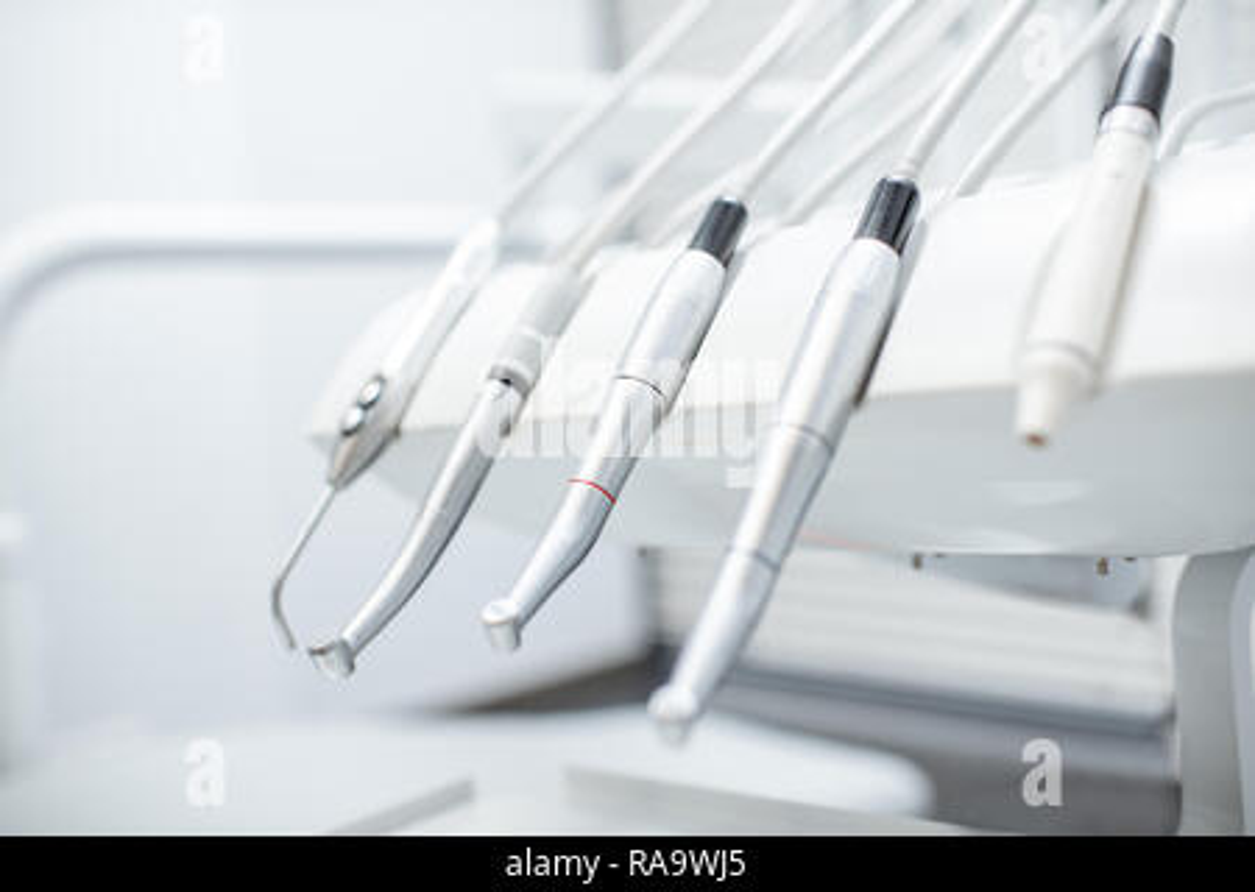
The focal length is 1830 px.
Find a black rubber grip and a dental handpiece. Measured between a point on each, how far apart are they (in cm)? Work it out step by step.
Black rubber grip: pixel (1144, 76), depth ≈ 54.5 cm
Dental handpiece: pixel (626, 416), depth ≈ 54.4 cm
Difference in the image plane ≈ 18.5 cm
Depth difference = 54.5 − 54.4 = 0.1 cm
Straight-line distance = √(difference in the image plane² + depth difference²) = √(18.5² + 0.1²) = 18.5 cm
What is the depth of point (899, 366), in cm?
52.6
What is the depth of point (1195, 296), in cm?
48.3
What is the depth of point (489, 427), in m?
0.611
